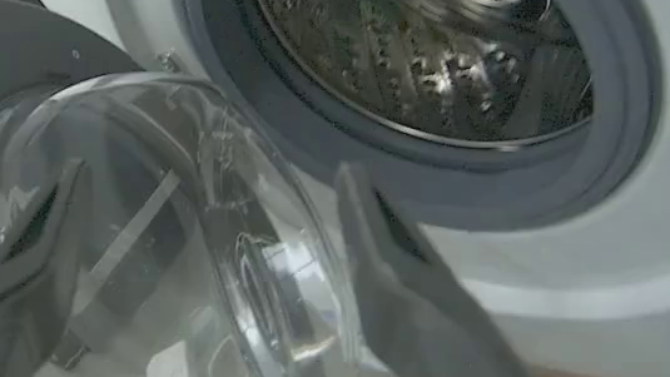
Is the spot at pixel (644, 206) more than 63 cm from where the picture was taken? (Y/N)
N
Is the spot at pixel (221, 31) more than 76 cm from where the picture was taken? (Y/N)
N
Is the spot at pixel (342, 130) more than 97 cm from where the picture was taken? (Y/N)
N
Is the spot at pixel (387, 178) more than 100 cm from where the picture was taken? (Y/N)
N
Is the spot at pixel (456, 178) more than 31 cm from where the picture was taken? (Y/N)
Y
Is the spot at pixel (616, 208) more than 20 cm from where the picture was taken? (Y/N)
Y
